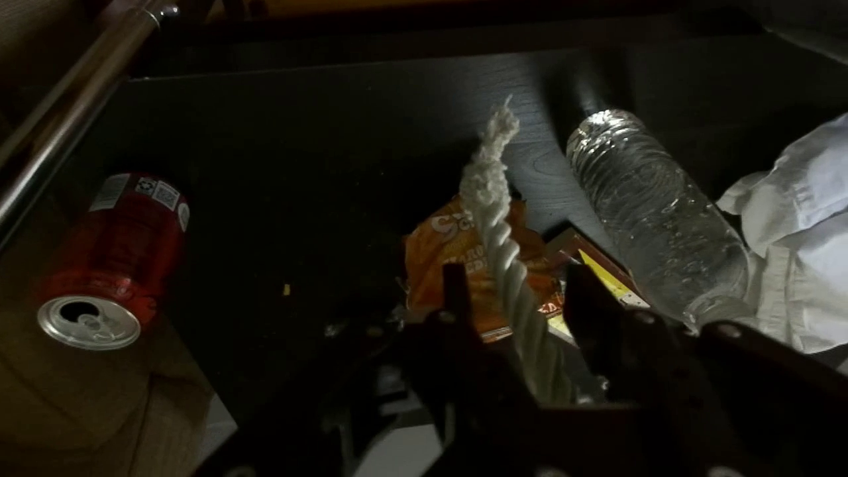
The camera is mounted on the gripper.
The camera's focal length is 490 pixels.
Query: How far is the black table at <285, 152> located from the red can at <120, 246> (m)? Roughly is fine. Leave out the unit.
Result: 0.13
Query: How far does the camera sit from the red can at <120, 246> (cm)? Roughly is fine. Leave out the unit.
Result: 31
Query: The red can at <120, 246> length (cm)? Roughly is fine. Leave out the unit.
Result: 12
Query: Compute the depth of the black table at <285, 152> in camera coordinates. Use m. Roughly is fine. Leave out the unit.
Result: 0.37
